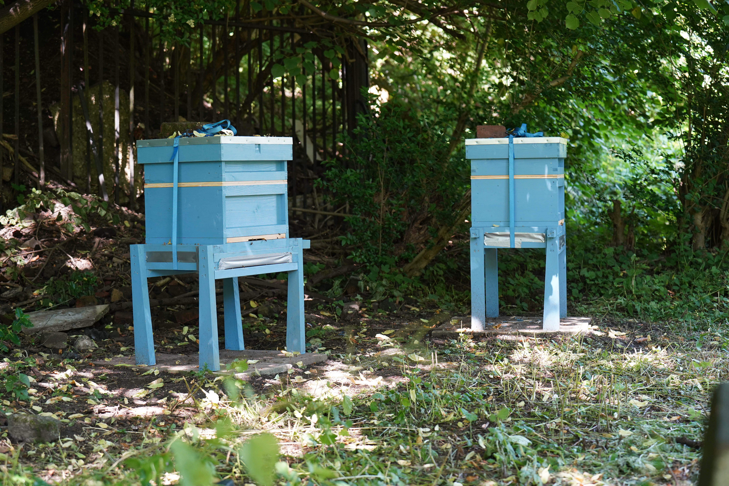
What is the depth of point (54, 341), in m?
4.770
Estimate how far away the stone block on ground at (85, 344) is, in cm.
483.6
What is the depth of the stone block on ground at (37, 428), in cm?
305.1
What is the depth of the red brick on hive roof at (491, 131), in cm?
509.8
